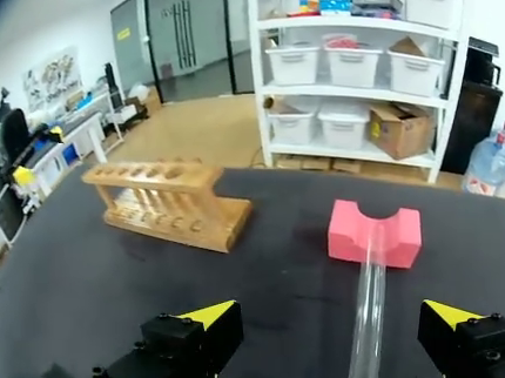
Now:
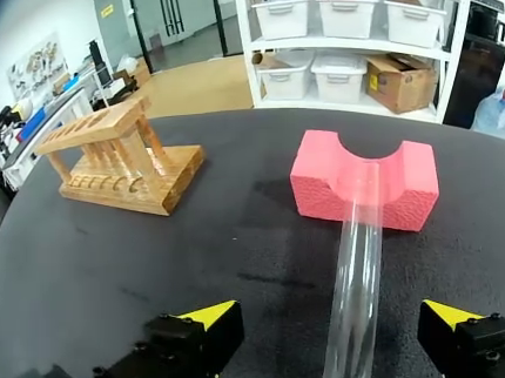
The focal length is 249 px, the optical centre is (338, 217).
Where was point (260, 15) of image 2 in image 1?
[272, 61]
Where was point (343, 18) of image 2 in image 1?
[350, 68]
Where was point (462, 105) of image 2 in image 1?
[459, 147]
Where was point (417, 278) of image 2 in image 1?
[412, 300]
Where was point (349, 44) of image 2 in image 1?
[354, 92]
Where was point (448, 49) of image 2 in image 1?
[445, 97]
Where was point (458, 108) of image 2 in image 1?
[456, 151]
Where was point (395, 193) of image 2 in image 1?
[393, 244]
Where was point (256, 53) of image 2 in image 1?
[267, 97]
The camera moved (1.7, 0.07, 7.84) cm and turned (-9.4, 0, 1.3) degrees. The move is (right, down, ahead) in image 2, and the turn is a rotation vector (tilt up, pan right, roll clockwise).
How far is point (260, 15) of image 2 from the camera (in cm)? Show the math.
Same point in image 1: (272, 61)
Lens distortion: too large to triangulate
Depth by eye: about 91.6 cm
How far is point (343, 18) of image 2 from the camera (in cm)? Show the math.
Same point in image 1: (350, 68)
Lens distortion: too large to triangulate
Depth by eye: about 92.2 cm
